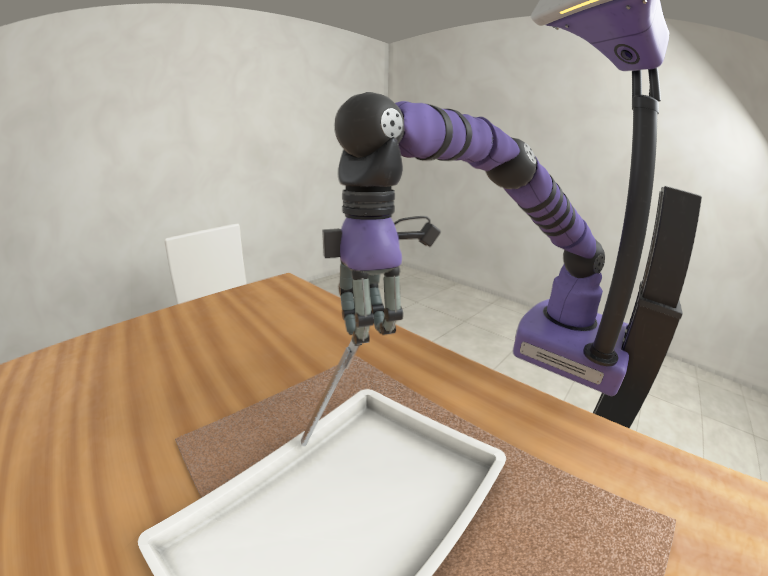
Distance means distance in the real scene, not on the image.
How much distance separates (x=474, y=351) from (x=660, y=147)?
6.937 feet

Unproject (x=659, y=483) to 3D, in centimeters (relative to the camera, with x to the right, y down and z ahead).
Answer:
(48.7, 34.5, 34.4)

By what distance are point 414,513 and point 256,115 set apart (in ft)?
9.530

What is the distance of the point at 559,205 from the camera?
0.563 meters

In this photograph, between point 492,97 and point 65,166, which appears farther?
point 492,97

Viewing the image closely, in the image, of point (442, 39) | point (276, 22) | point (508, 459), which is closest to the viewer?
point (508, 459)

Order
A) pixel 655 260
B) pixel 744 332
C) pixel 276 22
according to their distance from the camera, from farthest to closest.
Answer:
pixel 276 22, pixel 744 332, pixel 655 260

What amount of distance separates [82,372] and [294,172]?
2.584 meters

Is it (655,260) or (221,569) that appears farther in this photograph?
(655,260)

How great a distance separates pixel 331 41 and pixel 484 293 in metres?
2.997

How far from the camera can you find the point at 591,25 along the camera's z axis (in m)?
0.349

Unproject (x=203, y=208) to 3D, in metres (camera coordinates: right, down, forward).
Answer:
(-1.474, -0.649, 2.294)

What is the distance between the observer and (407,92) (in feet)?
10.098

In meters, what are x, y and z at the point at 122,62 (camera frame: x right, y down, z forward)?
(-1.918, -1.654, 1.381)

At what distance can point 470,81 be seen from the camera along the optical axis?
8.355 ft

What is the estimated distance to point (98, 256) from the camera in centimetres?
174.2

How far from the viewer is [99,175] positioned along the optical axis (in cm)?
158.6

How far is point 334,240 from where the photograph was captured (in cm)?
35.2

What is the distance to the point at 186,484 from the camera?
1.251ft

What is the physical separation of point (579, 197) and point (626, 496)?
8.052ft

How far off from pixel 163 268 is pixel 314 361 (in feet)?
7.175

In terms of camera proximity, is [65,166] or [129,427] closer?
[129,427]

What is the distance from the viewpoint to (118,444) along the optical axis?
0.414 metres
